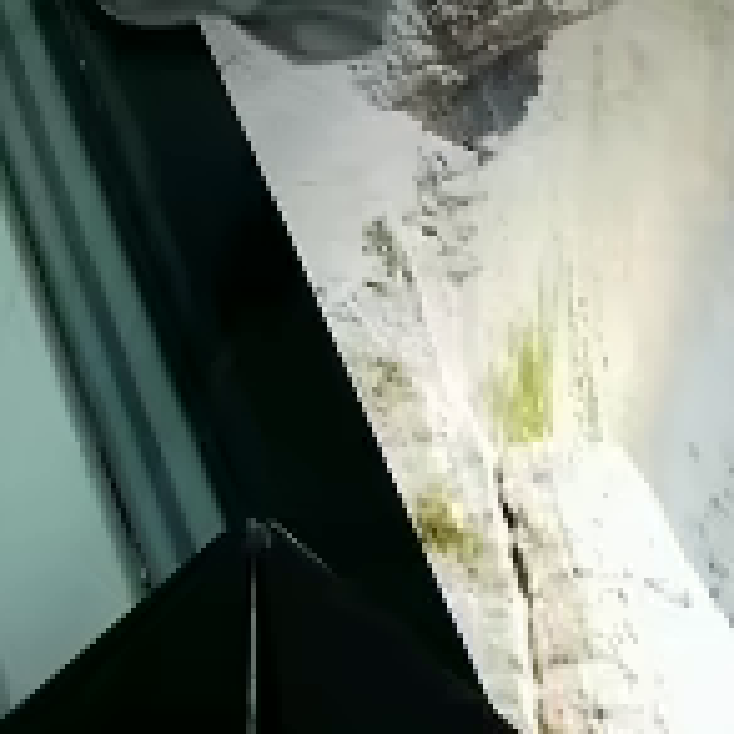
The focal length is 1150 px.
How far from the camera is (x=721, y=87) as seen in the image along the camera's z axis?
43.7 cm

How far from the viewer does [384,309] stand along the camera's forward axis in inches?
17.36

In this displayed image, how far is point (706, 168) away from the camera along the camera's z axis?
0.429 metres

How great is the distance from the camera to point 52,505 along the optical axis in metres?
0.461

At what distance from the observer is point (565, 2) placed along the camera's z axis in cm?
46.5

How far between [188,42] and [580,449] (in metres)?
0.248

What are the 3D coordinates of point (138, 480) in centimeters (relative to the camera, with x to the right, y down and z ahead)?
(-9.0, 4.5, 44.9)

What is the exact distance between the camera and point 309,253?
1.494ft

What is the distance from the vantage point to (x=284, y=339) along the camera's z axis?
0.446 meters

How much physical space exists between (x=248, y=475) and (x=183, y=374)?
0.053m

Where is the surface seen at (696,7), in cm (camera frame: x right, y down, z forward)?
(12.1, -13.3, 45.0)

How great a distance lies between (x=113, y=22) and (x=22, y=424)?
189 millimetres

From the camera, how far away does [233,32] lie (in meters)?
0.500

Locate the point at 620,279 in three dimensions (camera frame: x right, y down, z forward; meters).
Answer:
(0.090, -0.031, 0.425)

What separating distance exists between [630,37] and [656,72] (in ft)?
0.060

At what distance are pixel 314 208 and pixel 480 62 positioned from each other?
0.282 feet

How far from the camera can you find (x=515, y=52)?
46.3cm

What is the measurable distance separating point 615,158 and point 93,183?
219mm
